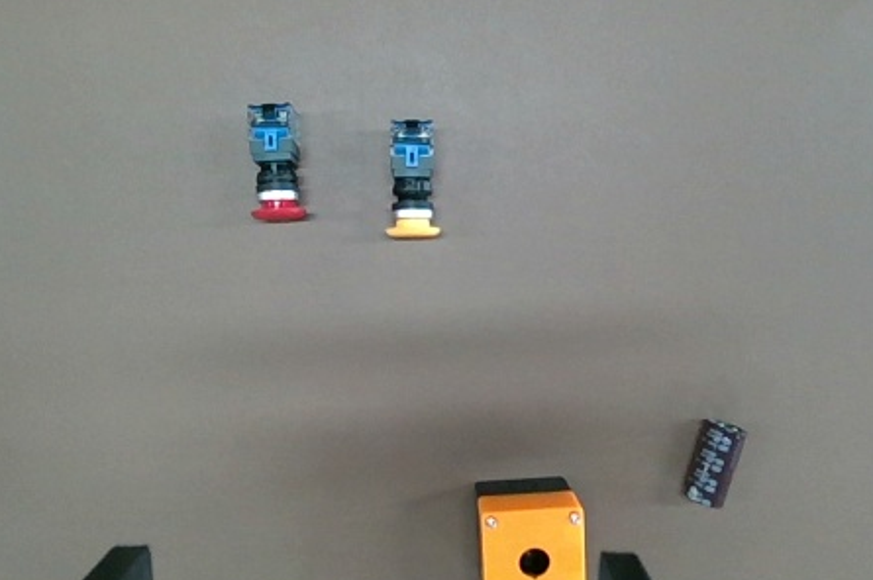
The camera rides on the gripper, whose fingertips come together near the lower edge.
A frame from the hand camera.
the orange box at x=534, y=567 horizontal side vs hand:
right
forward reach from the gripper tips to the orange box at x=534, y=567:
35.6 cm
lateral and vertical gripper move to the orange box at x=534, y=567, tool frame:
8.7 cm right and 17.7 cm down
